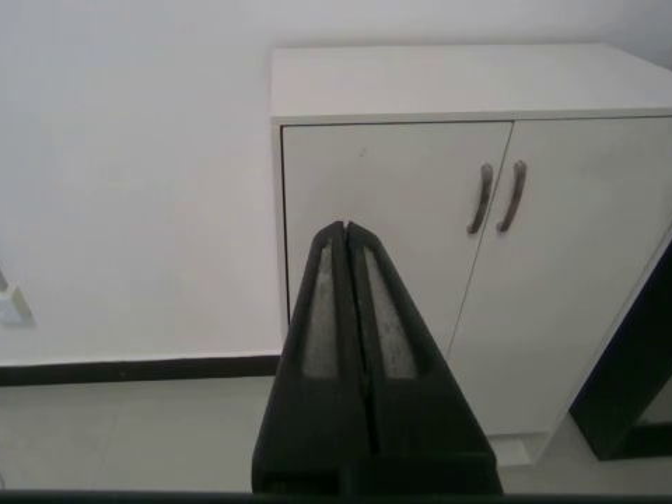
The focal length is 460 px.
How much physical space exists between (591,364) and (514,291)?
219 mm

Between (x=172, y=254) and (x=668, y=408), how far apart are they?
886mm

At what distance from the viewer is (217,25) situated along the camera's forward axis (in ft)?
1.952

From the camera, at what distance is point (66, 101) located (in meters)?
0.625

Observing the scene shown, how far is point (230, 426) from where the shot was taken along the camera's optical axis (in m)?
0.924

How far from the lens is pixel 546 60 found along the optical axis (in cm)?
58.8

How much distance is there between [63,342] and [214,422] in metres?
0.351

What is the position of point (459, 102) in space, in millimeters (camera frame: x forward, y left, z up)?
(453, -118, 144)

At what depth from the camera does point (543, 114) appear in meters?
0.451

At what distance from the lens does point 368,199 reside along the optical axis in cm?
48.1

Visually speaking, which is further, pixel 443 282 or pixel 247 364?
pixel 247 364

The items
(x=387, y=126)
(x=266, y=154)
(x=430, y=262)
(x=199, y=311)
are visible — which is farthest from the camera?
(x=199, y=311)

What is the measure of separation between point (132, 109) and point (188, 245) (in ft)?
0.813

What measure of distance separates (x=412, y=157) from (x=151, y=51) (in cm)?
39.3

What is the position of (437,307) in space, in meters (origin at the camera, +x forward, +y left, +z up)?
(0.601, -0.129, -0.071)

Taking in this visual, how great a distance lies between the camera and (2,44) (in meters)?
0.573

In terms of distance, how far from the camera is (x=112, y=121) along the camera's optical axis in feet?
2.130

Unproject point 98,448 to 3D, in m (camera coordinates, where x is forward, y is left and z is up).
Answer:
(0.871, 0.471, -0.390)

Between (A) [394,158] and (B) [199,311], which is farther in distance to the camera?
(B) [199,311]

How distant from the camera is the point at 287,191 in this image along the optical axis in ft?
1.500

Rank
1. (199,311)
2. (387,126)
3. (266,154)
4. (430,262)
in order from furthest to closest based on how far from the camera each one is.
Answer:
(199,311), (266,154), (430,262), (387,126)

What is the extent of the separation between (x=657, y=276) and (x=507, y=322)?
0.953ft

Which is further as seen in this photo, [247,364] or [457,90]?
[247,364]
